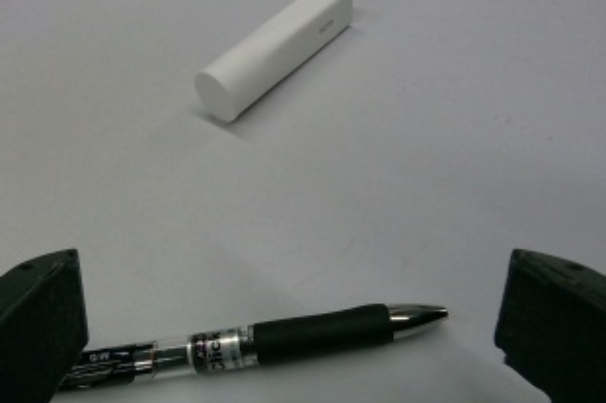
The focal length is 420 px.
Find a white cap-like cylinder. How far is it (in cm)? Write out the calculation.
Pixel: (273, 51)
Opposite edges: (257, 30), (291, 72)
Size in pixels = sqrt((291 - 257)^2 + (72 - 30)^2) = 54 px
Physical size ≈ 2.4 cm
Depth = focal length * physical size / size in pixels = 420 * 2.4 / 54 = 18.7 cm
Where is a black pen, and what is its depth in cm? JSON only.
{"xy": [267, 341], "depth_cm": 12.1}
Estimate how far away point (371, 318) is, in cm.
11.8
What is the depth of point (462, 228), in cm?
13.9
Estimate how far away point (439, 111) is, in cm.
17.0
